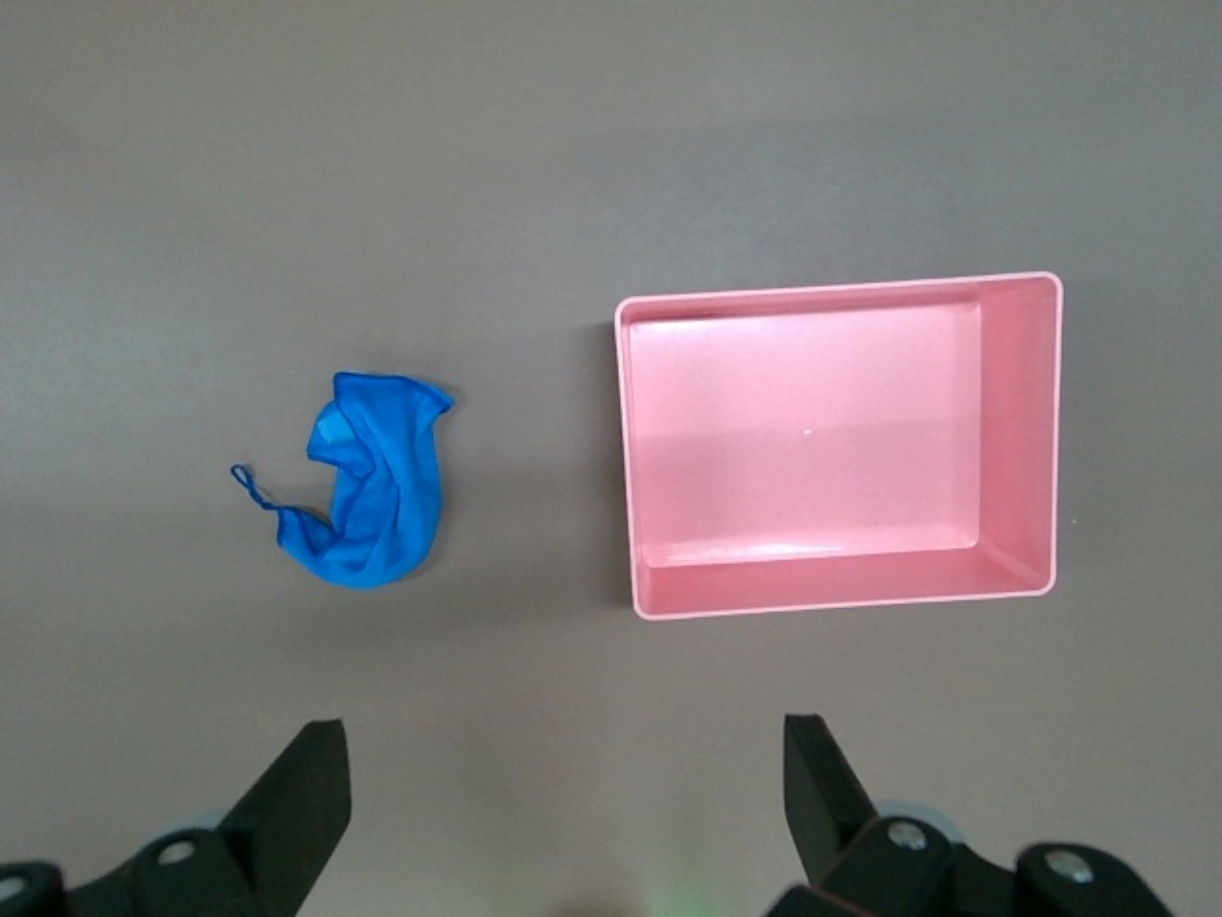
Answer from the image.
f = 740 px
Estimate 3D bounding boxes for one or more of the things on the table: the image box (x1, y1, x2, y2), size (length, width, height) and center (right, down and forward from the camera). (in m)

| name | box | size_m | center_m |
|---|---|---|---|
| blue drawstring pouch | [231, 373, 453, 588] | [0.189, 0.161, 0.029] | [-0.205, 0.016, 0.633] |
| pink plastic bin | [615, 273, 1062, 619] | [0.321, 0.244, 0.085] | [0.173, -0.013, 0.593] |

